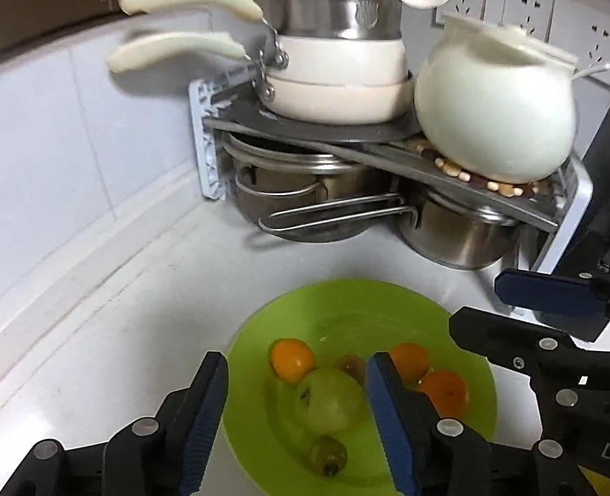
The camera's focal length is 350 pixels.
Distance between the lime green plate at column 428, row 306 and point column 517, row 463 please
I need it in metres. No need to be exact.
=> 0.26
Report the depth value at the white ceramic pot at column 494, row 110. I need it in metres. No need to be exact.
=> 0.22
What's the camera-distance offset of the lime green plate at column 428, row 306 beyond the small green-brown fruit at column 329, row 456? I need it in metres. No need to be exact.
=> 0.11
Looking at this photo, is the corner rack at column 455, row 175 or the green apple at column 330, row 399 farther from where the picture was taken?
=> corner rack
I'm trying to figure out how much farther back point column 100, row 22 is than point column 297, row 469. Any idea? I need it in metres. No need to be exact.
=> 0.08
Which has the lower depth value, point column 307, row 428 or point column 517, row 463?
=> point column 517, row 463
